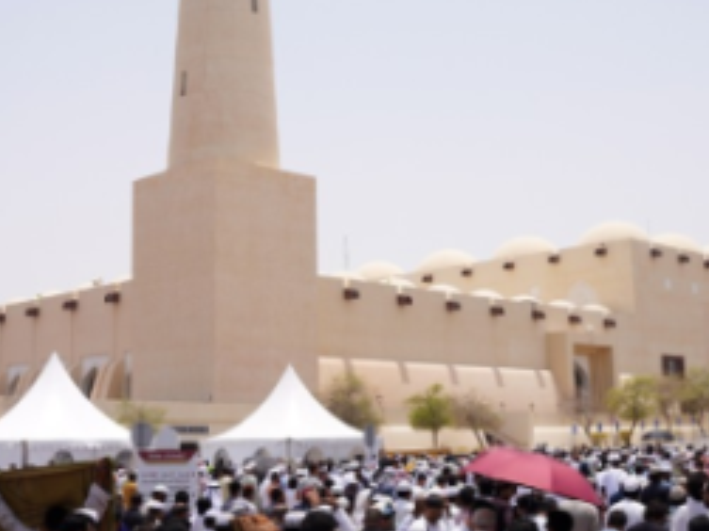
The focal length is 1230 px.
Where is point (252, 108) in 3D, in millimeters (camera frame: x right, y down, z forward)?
(-4070, -6260, 49134)

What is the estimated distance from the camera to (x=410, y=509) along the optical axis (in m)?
11.1

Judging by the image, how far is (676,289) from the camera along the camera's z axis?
69.0 m

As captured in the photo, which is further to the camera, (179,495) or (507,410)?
(507,410)

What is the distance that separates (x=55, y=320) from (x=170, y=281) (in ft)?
34.2

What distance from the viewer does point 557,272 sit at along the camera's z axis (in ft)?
229

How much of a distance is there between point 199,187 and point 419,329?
14793 mm

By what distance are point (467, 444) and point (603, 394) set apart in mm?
16402

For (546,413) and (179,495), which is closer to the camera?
(179,495)

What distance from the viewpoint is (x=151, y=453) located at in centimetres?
1348

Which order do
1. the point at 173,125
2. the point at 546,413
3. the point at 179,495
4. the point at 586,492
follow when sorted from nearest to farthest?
the point at 586,492 → the point at 179,495 → the point at 173,125 → the point at 546,413

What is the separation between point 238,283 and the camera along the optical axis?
1868 inches

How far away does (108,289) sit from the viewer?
2111 inches

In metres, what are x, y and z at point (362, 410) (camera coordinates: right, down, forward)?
(0.31, 5.57, 47.39)

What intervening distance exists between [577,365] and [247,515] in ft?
193

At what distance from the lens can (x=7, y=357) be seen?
5759 centimetres

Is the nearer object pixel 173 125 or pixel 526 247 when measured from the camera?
pixel 173 125

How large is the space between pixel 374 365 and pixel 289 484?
4006 centimetres

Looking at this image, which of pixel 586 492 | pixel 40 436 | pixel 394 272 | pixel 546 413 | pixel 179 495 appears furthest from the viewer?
pixel 394 272

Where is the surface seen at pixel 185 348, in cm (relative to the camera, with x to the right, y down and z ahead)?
(-649, 319, 4713)

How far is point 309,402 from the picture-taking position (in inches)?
945

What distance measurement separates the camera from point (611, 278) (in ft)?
220

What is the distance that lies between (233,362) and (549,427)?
18.0 meters
